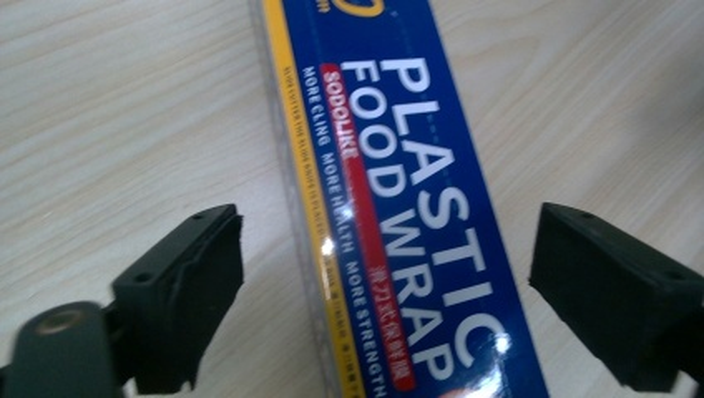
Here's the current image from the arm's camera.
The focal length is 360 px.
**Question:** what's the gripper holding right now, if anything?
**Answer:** nothing, the jaws are open

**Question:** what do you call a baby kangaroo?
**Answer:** a joey

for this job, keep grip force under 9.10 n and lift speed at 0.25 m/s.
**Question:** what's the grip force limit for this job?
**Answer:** 9.10 n

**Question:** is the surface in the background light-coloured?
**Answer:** yes, it is

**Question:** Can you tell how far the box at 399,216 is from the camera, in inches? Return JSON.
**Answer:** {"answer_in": 3.6}

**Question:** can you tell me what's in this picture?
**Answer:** a blue box of plastic food wrap with yellow and red stripes lies on a light wood-grain surface between two black gripper jaws.

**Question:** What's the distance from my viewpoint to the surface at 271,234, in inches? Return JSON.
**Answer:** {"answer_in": 5.4}

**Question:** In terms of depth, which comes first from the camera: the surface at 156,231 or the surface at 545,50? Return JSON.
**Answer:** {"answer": "surface at 156,231"}

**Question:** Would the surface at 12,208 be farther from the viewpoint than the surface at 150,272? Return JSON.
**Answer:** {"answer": true}

